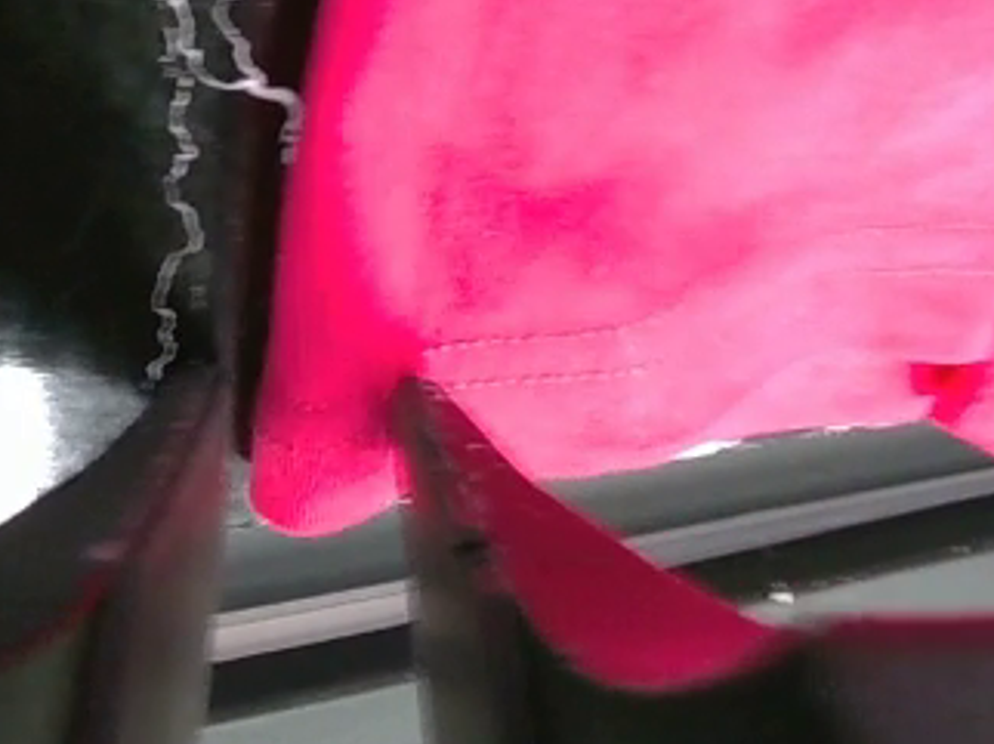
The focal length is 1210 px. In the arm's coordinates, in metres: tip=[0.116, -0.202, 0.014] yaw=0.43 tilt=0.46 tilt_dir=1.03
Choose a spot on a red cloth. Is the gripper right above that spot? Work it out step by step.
Red cloth: pixel (816, 23)
Where the gripper would land: (307, 408)
Error right in the image ≈ 0.063 m
Error up in the image ≈ 0.042 m
Image right, in the arm's axes = (cos(yaw), sin(yaw)) = (cos(0.43), sin(0.43)) = (0.909, 0.417)
Image up, in the arm's axes = (-sin(yaw), cos(yaw)) = (-0.417, 0.909)
Move = error right × image right + error up × image up = 0.063 × (0.909, 0.417) + 0.042 × (-0.417, 0.909) = (0.040, 0.064) m
Goal = tip + move = (0.116, -0.202) + (0.040, 0.064) = (0.156, -0.138) m
Length of the move = √(0.040² + 0.064²) = 0.075 m
Lined up (within 0.02 m)? 0.075 ≥ 0.02, so no
